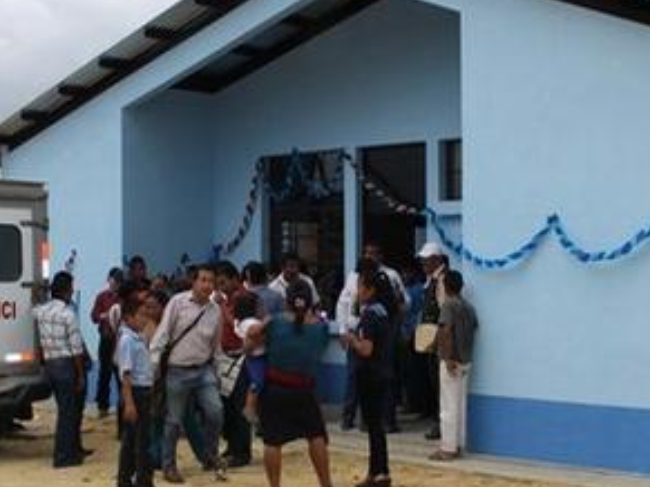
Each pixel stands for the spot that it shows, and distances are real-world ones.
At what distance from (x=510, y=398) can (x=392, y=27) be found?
4860 millimetres

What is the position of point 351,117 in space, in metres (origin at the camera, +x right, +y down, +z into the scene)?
(0.30, -1.40, 13.78)

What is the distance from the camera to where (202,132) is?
1510cm

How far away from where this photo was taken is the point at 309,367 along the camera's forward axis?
850cm

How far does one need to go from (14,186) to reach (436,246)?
3976 mm

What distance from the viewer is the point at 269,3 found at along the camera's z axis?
1259cm

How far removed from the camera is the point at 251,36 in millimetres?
13063

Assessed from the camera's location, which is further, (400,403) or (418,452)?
(400,403)

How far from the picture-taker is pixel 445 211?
12833mm

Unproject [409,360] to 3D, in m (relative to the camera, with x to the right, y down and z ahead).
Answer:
(0.86, 1.19, 12.49)

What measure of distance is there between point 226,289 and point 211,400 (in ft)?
3.96

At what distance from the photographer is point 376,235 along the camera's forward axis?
13.8 meters

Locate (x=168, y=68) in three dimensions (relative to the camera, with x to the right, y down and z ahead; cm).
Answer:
(-172, -192, 1361)

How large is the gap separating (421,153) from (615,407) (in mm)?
4404

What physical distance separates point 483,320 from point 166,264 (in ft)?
17.0

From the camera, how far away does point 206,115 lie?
49.7 ft

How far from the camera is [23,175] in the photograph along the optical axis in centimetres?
1536

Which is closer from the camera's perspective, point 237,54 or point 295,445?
point 295,445

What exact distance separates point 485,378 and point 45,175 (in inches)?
270

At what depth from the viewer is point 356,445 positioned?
37.3ft
